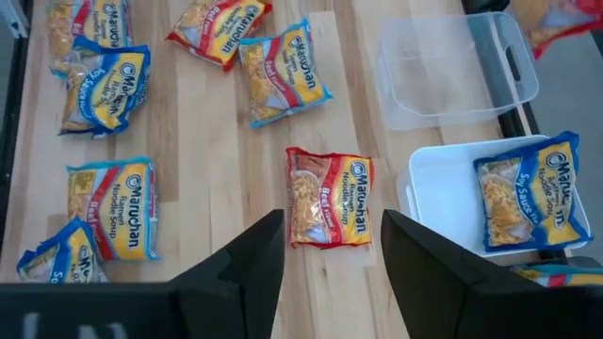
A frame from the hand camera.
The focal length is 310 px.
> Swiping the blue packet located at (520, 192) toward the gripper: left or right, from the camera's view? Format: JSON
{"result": "left"}
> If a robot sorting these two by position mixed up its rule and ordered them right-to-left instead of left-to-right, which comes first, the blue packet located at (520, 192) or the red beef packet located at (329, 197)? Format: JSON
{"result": "the blue packet"}
